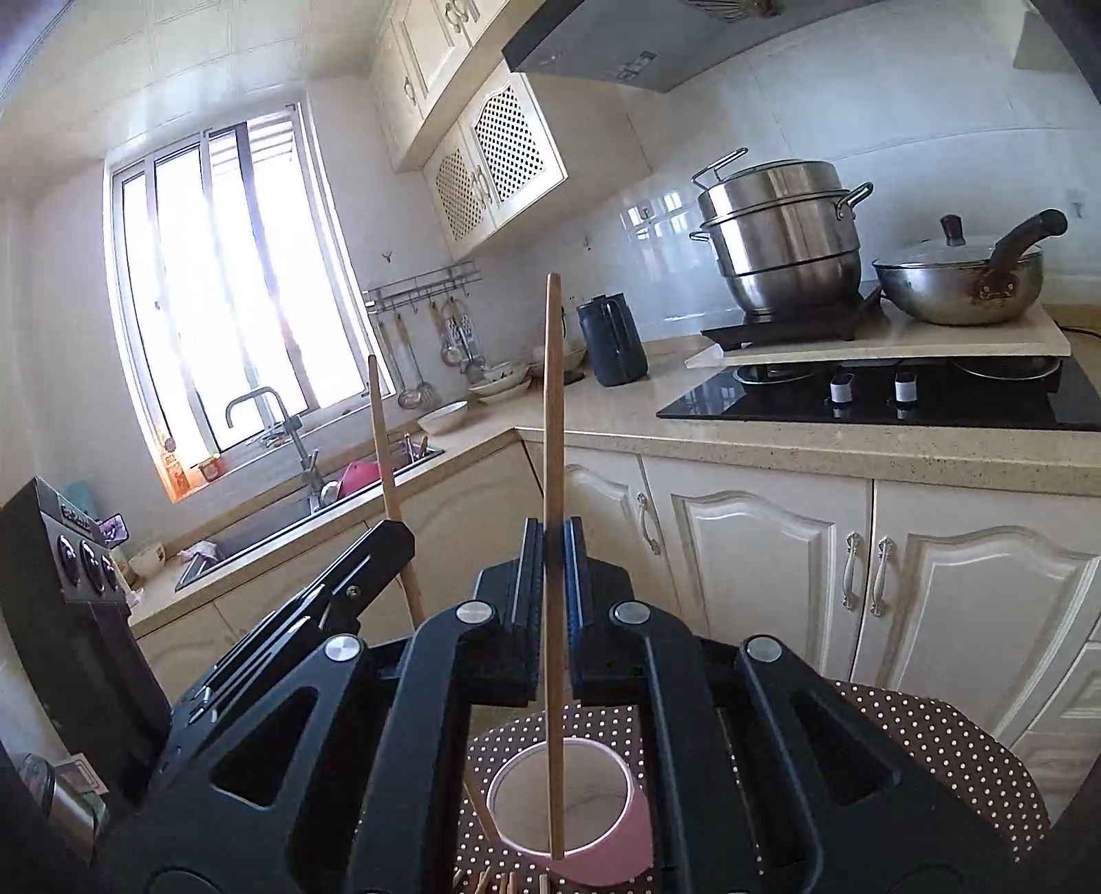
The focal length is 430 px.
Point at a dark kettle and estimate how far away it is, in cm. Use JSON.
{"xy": [610, 330], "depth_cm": 104.5}
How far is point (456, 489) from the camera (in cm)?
97.2
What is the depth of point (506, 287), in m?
1.65
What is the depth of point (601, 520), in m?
0.93
